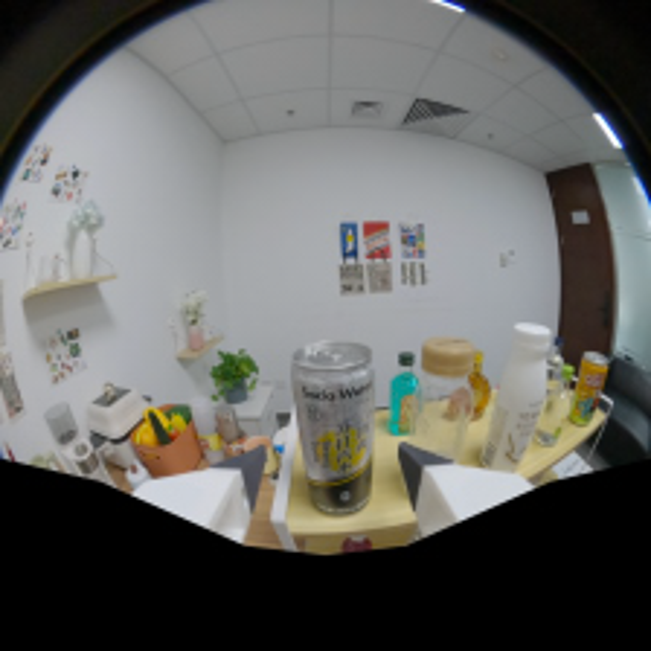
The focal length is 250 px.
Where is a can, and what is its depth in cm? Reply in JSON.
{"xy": [332, 425], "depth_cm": 14.6}
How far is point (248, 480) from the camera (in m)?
0.100
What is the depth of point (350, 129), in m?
1.648
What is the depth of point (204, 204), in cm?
150.8
